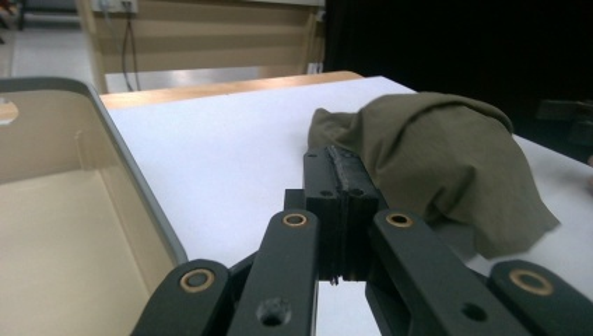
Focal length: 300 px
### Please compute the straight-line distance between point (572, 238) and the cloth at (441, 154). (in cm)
About 21.5 centimetres apart.

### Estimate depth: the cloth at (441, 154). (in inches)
Depth: 9.1 inches.

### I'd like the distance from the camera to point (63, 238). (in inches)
I'd say 9.1 inches.

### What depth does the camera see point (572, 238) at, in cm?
Approximately 31.6 centimetres.

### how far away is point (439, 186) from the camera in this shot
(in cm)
22.9 centimetres, roughly.

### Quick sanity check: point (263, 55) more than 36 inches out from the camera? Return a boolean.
true

